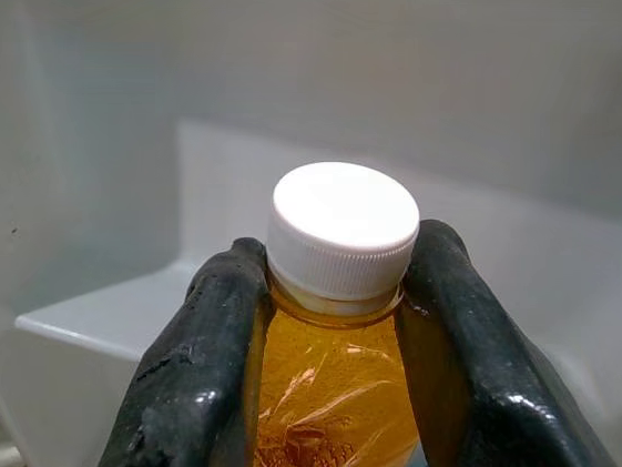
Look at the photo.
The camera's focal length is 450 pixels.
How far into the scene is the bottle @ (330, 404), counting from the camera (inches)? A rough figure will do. The depth is 4in.
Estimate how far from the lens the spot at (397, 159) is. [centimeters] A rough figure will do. The camera is 20cm from the spot at (397, 159).
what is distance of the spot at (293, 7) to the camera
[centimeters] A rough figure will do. That's 17cm.
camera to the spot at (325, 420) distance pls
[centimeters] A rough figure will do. Its depth is about 10cm.
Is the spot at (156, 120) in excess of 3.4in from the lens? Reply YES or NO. YES.
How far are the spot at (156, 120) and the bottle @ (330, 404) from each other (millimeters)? Around 163mm.
